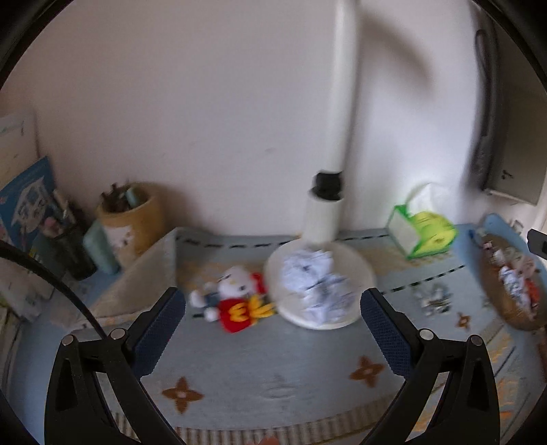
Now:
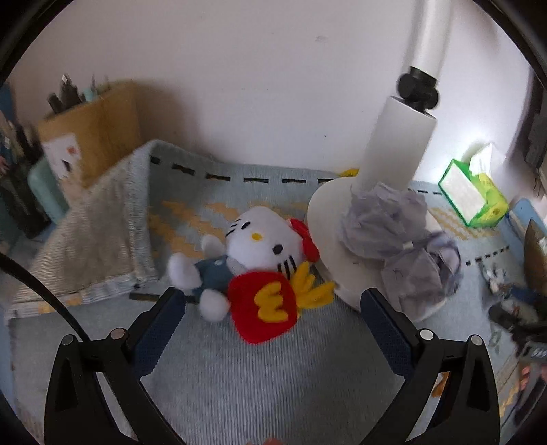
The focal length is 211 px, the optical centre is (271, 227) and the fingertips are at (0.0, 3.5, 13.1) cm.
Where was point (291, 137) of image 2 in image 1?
[259, 215]
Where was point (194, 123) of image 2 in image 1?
[197, 209]
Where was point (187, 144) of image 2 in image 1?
[193, 224]
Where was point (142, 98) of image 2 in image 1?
[162, 194]
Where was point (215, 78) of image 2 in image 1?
[206, 182]
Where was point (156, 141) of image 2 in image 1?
[177, 228]
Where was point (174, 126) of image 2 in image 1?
[184, 212]
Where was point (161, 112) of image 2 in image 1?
[175, 204]
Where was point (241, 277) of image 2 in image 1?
[224, 300]
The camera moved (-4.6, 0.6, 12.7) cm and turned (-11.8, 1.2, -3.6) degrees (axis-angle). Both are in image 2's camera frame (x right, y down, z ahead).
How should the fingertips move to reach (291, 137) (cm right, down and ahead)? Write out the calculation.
In image 1: (259, 215)
Lens distortion: small
Corrected for the turn = (259, 215) rotated by (11.8, -1.2, 3.6) degrees = (256, 169)
Parallax in x = 256 - 291 = -35 px
Pixels from centre = 256 - 271 = -15 px
Depth = (focal length × move right - pixels from centre × move ahead) / parallax = (211 × (-4.6) - (-15) × 12.7) / (-35) = (-970.6 - (-190.5)) / (-35) = -780.1 / (-35) = 22.3 cm
Right of the camera ≈ 2.2 cm
Down from the camera ≈ -10.2 cm
Offset = (right, down, depth) - fingertips = (2.2, -10.2, 22.3) - (0.0, 3.5, 13.1) = (2.2, -13.7, 9.2) cm
Between the fingers? no
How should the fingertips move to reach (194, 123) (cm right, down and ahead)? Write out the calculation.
In image 1: (197, 209)
Lens distortion: too large to triangulate
Depth ≈ 18.9 cm
Right of the camera ≈ -8.0 cm
Down from the camera ≈ -10.9 cm
Offset = (right, down, depth) - fingertips = (-8.0, -10.9, 18.9) - (0.0, 3.5, 13.1) = (-8.0, -14.4, 5.8) cm
Between the fingers? no
